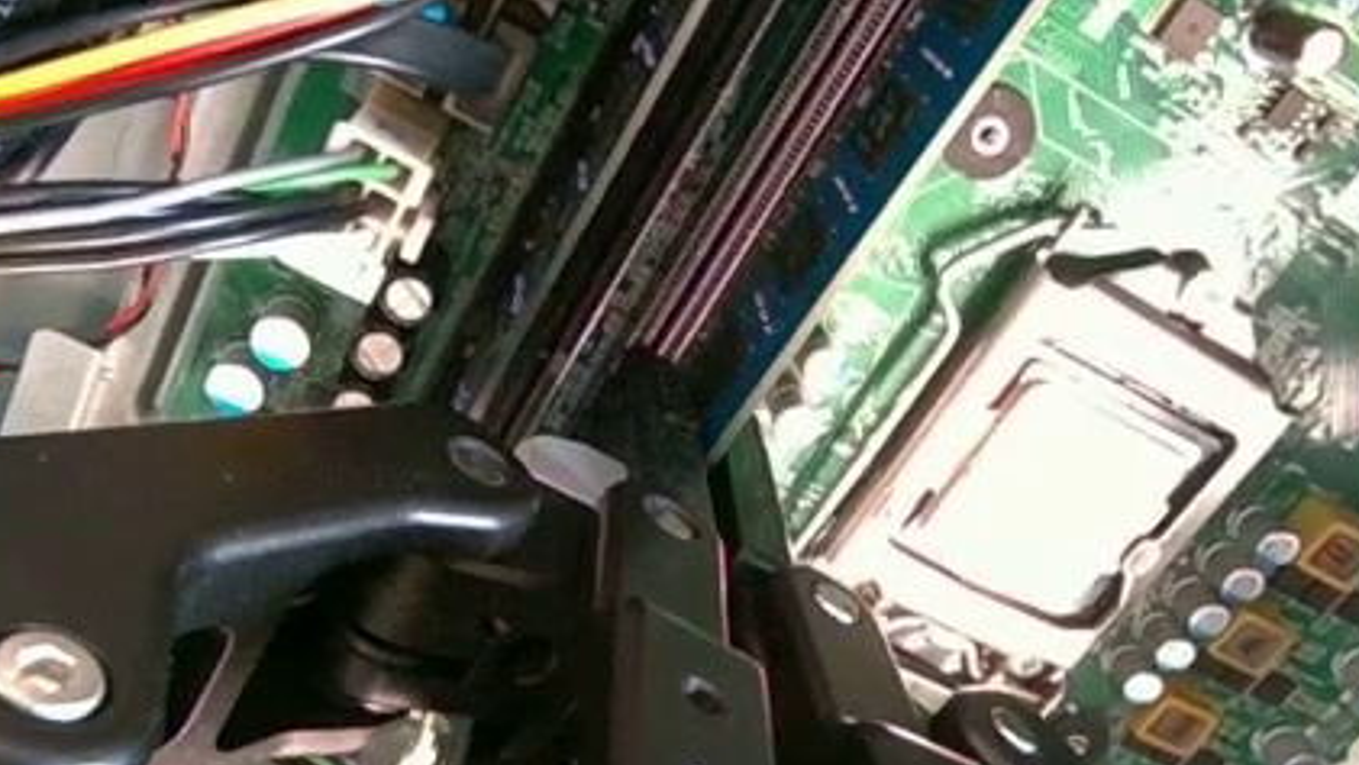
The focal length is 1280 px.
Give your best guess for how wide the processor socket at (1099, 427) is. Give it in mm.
about 55 millimeters
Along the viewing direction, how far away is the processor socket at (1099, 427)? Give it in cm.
about 17.8 centimeters
